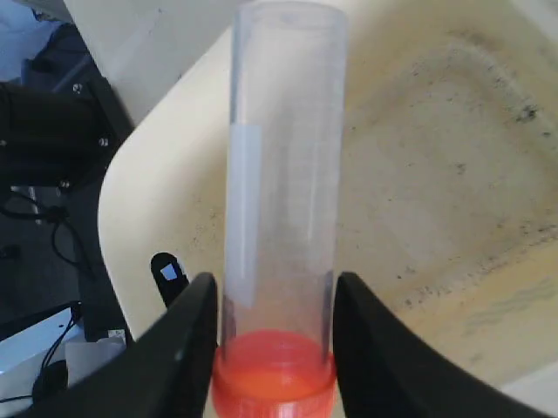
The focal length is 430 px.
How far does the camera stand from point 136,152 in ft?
0.799

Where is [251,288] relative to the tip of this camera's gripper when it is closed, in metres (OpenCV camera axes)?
(-0.006, -0.006, -0.007)

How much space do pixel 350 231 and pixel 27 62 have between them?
2.166 m

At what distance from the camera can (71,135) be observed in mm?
400

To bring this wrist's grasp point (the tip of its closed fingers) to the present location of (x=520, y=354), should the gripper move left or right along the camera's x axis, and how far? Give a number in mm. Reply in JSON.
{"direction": "right", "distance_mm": 85}

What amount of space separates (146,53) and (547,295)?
0.396m

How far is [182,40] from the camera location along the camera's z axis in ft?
1.346

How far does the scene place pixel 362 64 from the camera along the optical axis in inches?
11.21

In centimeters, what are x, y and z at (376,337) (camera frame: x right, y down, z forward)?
(1.9, 2.9, 8.5)

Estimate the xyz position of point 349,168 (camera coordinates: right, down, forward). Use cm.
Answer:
(5.3, -1.7, 31.8)

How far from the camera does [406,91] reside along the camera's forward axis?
0.981 feet

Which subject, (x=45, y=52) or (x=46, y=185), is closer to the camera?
(x=46, y=185)

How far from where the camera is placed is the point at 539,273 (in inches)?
9.54

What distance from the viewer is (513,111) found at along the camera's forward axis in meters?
0.266

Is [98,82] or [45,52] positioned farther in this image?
[45,52]

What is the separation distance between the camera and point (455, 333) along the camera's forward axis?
0.220 m

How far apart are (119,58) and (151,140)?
0.852 ft

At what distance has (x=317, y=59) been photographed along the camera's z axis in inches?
4.49

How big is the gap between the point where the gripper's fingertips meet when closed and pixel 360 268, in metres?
0.202

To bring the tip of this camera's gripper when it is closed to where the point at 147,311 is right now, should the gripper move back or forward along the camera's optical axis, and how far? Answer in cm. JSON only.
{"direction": "forward", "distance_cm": 12.3}

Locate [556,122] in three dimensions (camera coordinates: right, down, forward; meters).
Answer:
(0.163, -0.040, 0.254)

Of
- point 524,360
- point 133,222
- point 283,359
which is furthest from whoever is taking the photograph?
point 133,222

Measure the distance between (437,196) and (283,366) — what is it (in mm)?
213

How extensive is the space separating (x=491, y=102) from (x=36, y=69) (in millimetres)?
2162

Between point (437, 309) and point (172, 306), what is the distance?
23.4 centimetres

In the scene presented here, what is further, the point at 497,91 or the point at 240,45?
the point at 497,91

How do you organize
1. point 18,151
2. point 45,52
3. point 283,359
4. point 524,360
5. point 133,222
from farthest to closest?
point 45,52 > point 18,151 > point 133,222 > point 524,360 > point 283,359
